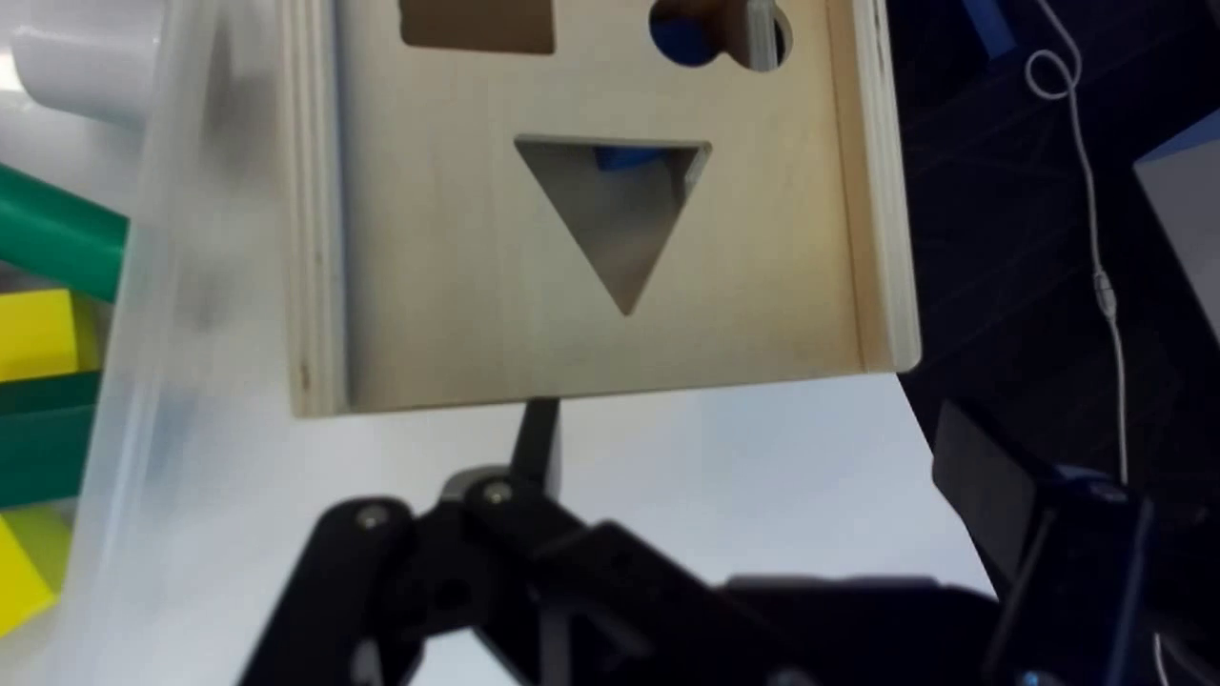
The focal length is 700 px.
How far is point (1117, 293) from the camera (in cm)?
131.4
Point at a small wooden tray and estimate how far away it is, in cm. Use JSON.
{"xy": [484, 289], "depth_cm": 15.2}
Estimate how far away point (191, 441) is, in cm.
23.8
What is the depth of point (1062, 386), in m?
1.284
